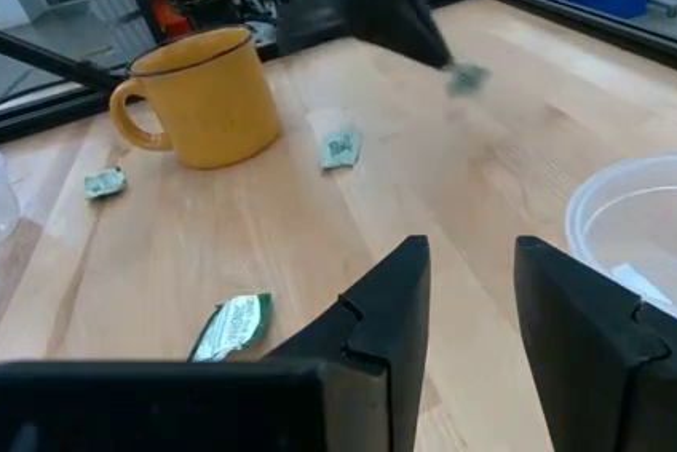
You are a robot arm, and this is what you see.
**Question:** Zoomed in at the top of this image and scrolling down, which of the pale green packet located at (237, 323) or the yellow mug located at (198, 79) comes into view first?
**Answer:** the yellow mug

**Question:** Would the centre of the photo get closer to the yellow mug located at (198, 79) if the yellow mug located at (198, 79) were nudged slightly rightward?
**Answer:** yes

